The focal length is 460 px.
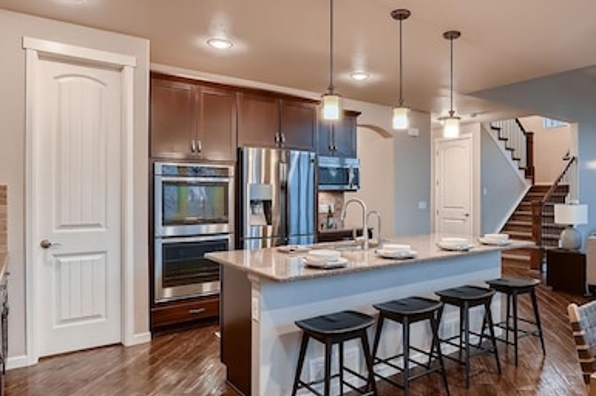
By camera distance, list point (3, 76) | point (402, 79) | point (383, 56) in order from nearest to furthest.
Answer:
point (3, 76), point (383, 56), point (402, 79)

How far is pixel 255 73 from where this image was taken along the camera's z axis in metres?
4.95

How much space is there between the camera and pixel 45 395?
3.08 m

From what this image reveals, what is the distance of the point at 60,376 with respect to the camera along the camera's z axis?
11.0 feet

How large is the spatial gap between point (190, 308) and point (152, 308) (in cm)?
36

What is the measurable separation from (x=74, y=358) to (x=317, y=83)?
3.59 metres

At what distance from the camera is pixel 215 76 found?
514 cm

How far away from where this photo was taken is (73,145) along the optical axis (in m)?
3.81

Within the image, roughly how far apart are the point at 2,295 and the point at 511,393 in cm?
305

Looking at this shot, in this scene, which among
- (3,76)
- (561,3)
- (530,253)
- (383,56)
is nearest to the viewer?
(561,3)

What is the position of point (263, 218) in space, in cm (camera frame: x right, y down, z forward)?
(-34, 21, 482)

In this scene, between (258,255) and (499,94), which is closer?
(258,255)

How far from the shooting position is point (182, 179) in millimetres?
4394

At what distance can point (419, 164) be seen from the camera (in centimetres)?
656

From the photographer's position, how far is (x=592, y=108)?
761 cm

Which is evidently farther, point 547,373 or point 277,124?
point 277,124

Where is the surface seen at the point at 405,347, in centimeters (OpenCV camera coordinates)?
(66, 91, 271)

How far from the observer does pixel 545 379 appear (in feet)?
10.1

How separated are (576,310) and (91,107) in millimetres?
3695

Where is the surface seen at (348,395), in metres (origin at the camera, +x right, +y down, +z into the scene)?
(0.34, 1.28, 2.93)

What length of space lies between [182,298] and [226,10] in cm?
256

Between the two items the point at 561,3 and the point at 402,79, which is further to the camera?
the point at 402,79

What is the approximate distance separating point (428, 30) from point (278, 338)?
8.24 feet
